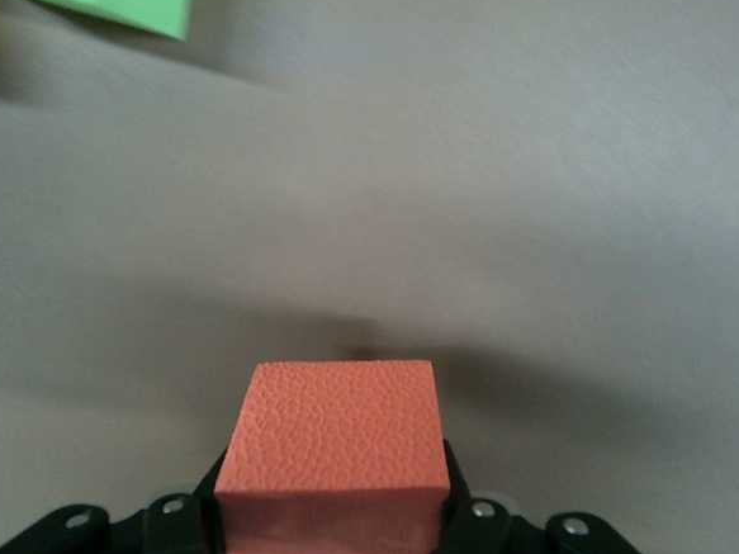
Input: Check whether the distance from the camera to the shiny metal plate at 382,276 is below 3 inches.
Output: There isn't a shiny metal plate in this view.
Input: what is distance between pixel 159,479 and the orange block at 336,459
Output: 6.2 inches.
